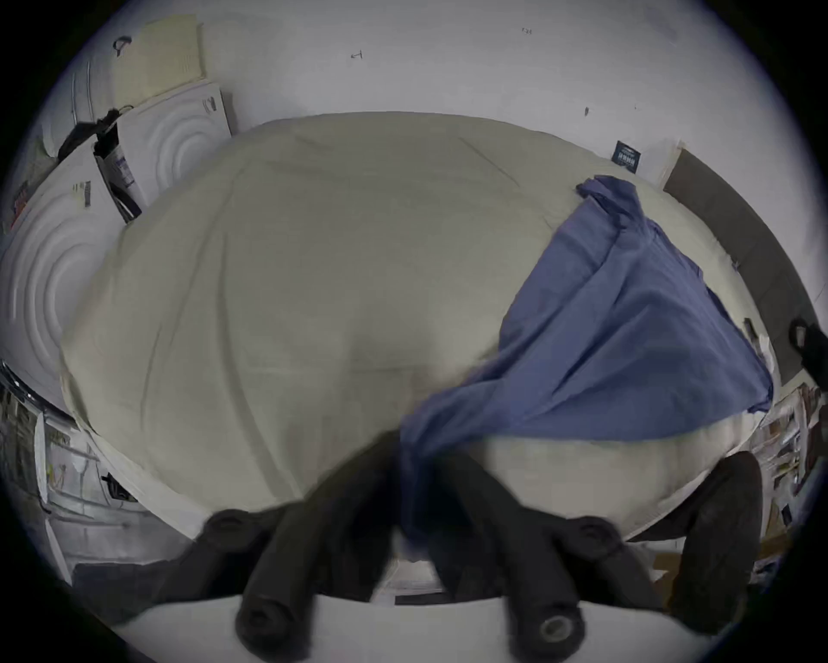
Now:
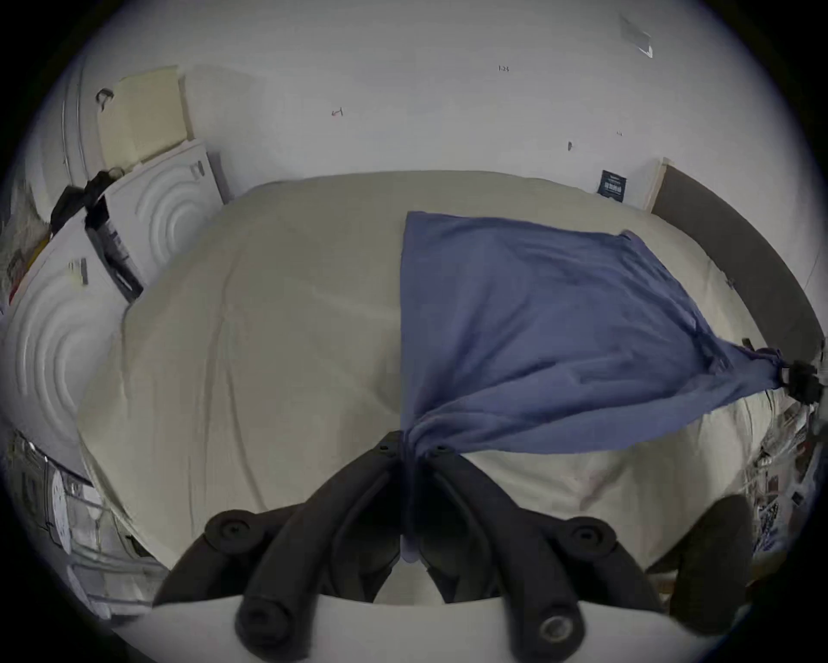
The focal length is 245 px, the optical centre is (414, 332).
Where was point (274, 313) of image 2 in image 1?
[283, 189]
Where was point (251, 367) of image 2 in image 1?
[251, 227]
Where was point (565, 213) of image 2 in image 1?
[576, 161]
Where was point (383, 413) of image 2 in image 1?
[392, 251]
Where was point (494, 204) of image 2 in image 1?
[507, 140]
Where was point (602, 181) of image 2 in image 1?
[616, 151]
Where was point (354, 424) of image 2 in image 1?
[358, 259]
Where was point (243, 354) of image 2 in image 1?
[244, 220]
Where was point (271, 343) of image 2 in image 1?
[276, 208]
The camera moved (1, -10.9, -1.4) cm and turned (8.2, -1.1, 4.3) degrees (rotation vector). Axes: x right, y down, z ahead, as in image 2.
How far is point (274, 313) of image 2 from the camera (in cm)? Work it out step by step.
Same point in image 1: (283, 189)
Lens distortion: too large to triangulate
Estimated depth ≈ 29.5 cm
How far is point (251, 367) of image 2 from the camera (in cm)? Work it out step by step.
Same point in image 1: (251, 227)
Lens distortion: too large to triangulate
Estimated depth ≈ 24.2 cm
